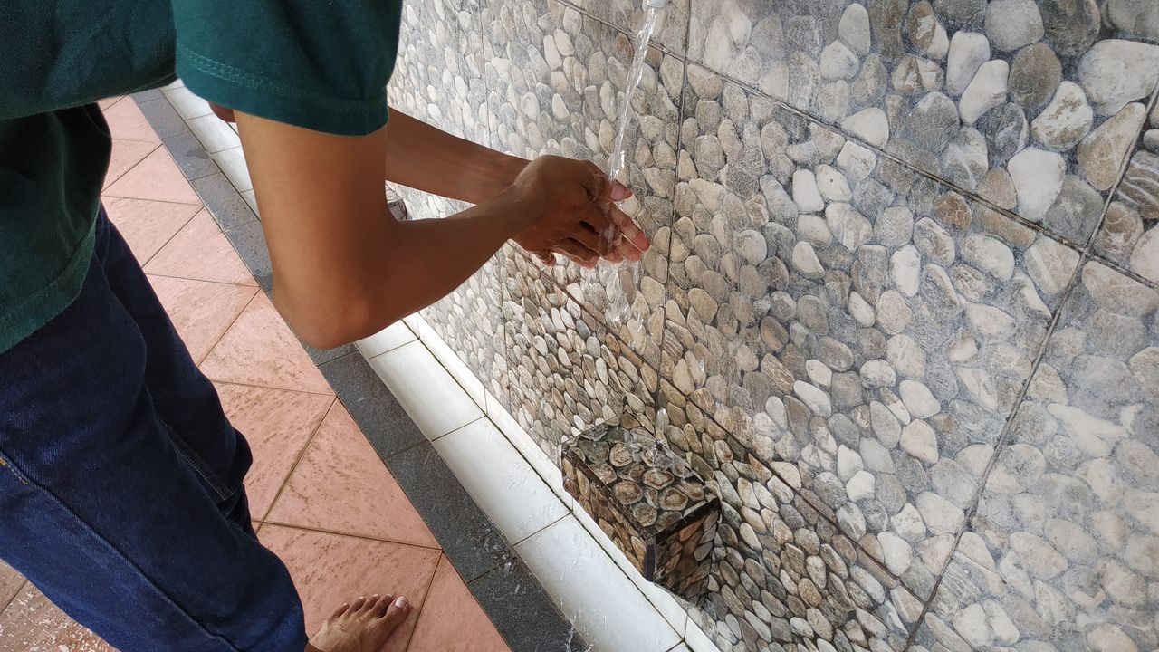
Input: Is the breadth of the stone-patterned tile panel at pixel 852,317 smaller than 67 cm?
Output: Yes.
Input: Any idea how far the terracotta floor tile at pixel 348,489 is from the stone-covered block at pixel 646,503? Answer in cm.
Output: Around 59 cm.
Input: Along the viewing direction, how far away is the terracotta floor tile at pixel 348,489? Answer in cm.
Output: Around 158 cm.
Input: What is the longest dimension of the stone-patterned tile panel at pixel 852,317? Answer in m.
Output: Around 0.44 m.
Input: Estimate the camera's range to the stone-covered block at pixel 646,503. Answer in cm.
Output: Around 116 cm.
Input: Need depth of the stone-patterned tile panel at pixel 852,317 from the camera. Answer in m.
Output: Around 0.89 m.
